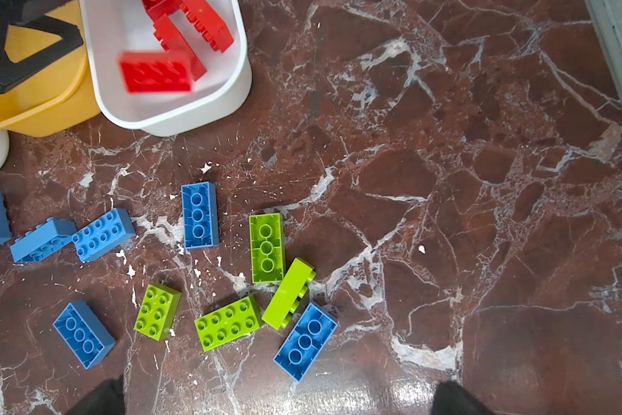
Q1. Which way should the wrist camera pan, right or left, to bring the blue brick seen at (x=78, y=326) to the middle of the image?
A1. Left.

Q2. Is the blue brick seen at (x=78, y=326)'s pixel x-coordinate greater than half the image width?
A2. No.

